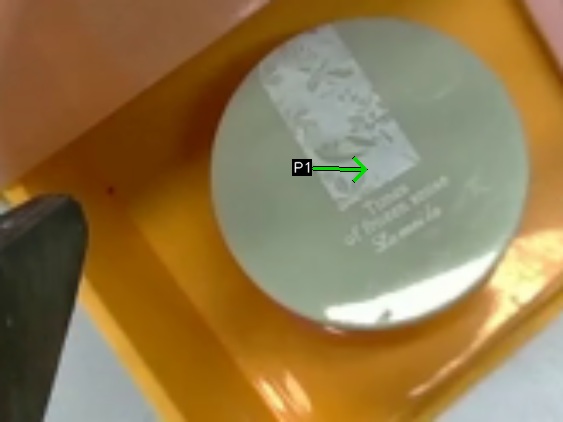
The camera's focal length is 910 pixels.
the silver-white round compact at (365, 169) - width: 7.4 cm
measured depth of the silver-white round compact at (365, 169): 21.4 cm
